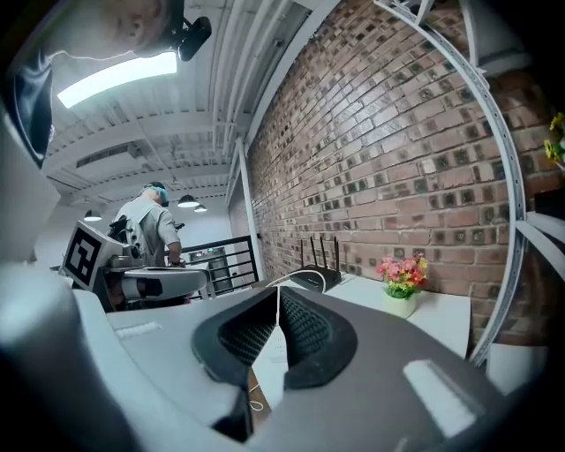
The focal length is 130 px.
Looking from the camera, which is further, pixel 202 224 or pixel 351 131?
pixel 202 224

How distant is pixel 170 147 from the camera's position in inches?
73.39

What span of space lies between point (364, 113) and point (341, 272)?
805mm

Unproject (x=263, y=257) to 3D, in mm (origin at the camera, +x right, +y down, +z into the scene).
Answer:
(-292, 553, 2059)

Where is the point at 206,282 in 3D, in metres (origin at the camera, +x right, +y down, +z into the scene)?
(-0.095, 0.074, 0.145)

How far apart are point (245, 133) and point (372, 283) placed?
2366mm

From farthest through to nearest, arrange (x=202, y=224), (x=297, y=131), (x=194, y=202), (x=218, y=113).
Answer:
(x=202, y=224) > (x=194, y=202) > (x=218, y=113) > (x=297, y=131)

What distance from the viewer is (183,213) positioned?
3.770m

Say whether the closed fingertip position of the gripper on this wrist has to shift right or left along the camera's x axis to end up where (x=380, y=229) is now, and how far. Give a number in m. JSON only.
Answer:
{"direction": "right", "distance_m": 0.420}

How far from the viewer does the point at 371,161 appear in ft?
1.531

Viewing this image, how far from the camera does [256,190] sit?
73.43 inches

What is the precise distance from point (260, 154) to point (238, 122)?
78.2 cm

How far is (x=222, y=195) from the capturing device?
13.580 feet

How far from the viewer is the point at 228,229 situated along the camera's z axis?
425.4 cm

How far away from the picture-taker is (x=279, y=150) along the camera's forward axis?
1112mm

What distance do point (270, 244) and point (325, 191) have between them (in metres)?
1.114

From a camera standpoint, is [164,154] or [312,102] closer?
[312,102]

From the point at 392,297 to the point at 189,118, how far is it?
2.533 metres

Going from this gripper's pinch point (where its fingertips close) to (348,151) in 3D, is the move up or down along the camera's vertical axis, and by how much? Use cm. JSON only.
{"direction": "up", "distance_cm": 39.2}

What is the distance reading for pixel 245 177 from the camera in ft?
5.814

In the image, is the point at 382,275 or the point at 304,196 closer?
the point at 382,275

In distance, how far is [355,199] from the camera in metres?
0.576

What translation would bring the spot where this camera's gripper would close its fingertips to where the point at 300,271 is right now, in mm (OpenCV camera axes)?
(105, 204, 565)

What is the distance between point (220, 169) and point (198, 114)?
1.817m

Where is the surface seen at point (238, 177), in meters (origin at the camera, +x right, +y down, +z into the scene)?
(-0.963, -0.996, 2.818)

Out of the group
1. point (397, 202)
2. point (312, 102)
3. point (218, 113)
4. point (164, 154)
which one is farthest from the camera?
point (164, 154)

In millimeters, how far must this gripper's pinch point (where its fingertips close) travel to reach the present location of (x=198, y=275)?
100
